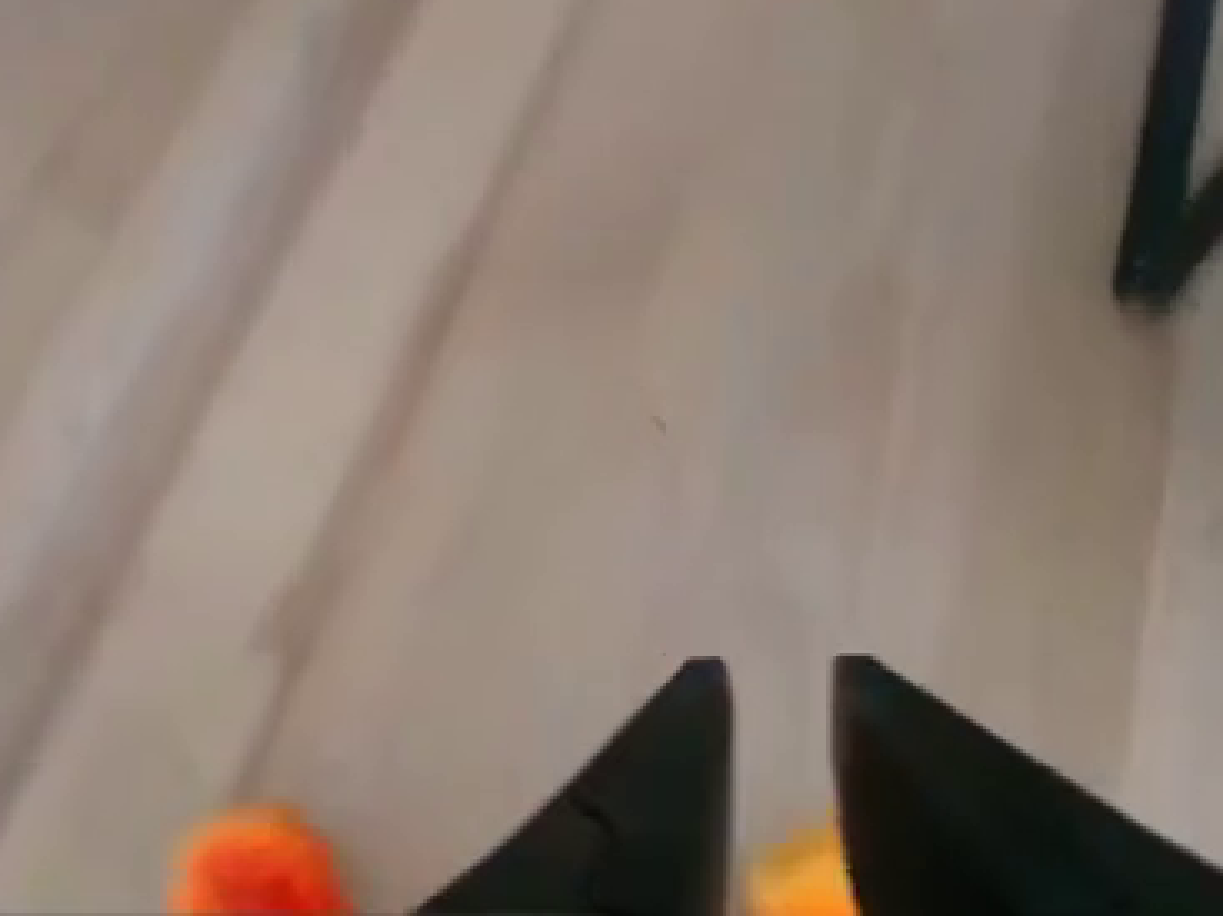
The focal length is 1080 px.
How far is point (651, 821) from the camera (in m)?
0.070
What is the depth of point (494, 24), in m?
0.319
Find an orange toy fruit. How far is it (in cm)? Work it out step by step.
Location: (254, 874)
Endpoints: (178, 862), (334, 862)
Span in pixels = 334 - 178 = 156 px
Actual span ≈ 3.0 cm
Depth = focal length × actual span / span in pixels = 1080 × 3.0 / 156 = 20.8 cm
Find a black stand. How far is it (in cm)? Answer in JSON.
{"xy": [1181, 221], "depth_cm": 25.9}
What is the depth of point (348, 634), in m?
0.250
